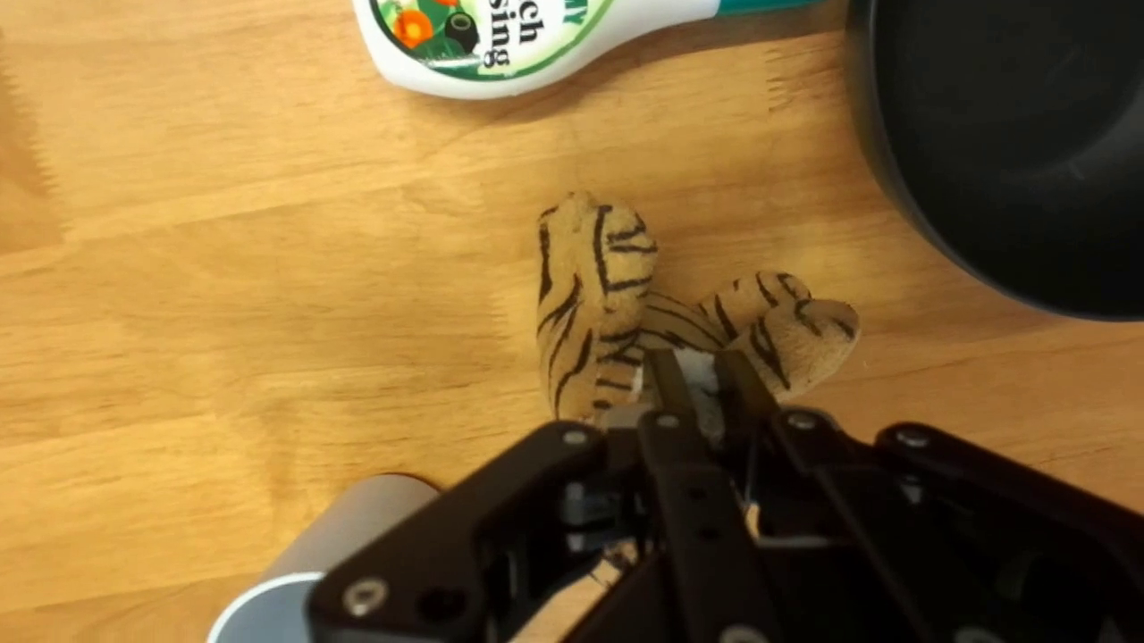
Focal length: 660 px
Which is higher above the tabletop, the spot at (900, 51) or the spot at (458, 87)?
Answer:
The spot at (458, 87)
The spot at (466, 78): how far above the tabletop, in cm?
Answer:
3.6 centimetres
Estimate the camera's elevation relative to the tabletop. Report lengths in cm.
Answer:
25.1 centimetres
